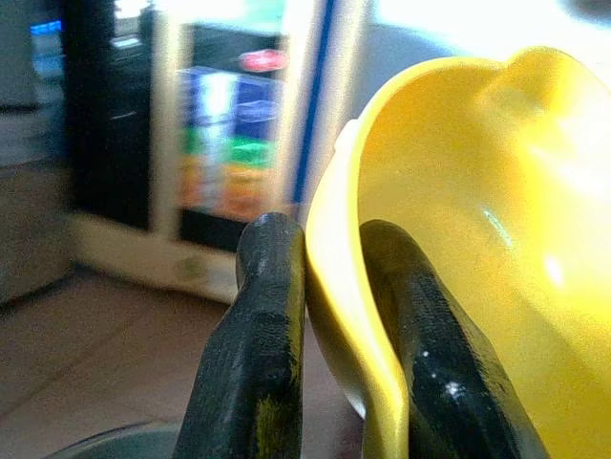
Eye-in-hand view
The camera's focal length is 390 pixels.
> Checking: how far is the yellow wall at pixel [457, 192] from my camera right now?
0.148 m
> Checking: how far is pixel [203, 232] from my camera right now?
0.293 m
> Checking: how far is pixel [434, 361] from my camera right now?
0.057 m
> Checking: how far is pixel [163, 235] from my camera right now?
0.300 m
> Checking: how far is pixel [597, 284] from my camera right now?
0.142 m
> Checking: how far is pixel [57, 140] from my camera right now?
0.295 m
